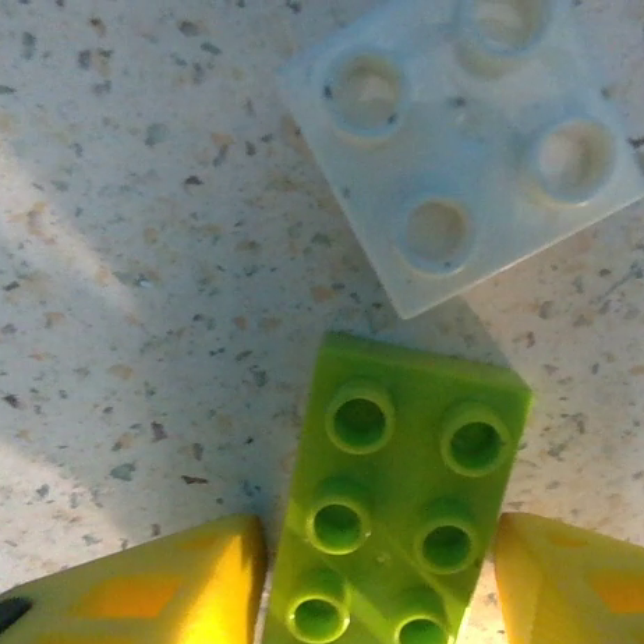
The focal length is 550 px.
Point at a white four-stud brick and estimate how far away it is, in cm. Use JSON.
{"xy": [466, 154], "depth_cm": 5.9}
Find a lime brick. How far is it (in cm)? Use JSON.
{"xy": [396, 551], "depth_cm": 8.1}
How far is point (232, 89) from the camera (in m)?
0.077
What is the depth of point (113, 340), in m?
0.086
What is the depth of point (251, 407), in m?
0.088
